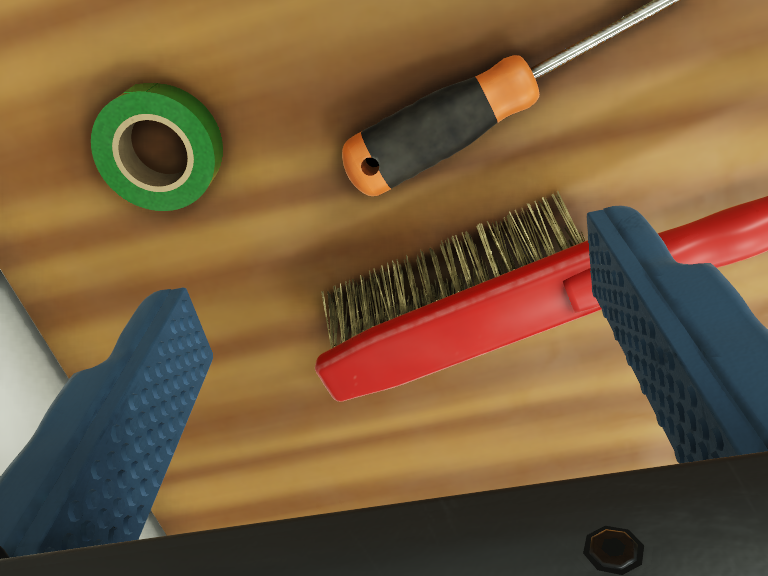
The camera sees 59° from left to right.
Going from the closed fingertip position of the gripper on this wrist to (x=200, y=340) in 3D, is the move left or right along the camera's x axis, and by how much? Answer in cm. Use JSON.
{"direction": "left", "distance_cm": 4.3}

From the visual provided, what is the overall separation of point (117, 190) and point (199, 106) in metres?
0.06

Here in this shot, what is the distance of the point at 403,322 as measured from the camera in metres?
0.35

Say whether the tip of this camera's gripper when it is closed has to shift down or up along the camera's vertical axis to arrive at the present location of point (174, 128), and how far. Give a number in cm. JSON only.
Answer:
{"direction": "up", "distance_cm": 7.9}

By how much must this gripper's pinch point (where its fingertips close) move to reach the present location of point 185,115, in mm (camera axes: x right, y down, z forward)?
(-99, -85, 180)

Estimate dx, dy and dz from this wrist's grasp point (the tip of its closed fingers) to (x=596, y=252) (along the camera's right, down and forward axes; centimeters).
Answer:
(4.2, -0.7, -1.5)

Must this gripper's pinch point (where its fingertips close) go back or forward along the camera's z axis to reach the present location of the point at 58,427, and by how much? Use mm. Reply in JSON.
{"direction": "back", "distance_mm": 40}

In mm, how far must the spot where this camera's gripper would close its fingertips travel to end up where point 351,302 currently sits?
236

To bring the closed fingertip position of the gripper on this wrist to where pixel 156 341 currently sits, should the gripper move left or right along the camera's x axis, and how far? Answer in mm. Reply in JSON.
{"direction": "left", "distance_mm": 46}

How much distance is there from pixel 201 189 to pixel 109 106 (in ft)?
0.19

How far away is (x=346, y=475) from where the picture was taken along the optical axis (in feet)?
1.55

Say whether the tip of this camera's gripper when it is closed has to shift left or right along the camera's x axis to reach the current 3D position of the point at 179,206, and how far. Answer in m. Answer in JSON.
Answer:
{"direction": "left", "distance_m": 0.109}

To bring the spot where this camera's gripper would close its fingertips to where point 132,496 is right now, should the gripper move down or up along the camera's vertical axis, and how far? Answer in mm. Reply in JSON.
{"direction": "down", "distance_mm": 35}

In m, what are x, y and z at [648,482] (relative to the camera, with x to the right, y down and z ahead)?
(0.024, 0.018, 0.062)

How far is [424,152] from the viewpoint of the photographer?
0.33m

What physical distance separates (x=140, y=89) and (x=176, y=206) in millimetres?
61

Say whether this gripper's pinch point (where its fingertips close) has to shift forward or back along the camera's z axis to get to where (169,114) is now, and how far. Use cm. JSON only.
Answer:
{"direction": "forward", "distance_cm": 17.9}

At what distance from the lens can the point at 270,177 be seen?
0.37 meters

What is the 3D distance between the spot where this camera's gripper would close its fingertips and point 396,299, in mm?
226

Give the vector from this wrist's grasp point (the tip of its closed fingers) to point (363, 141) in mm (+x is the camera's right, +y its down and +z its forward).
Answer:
(-11, -72, 177)
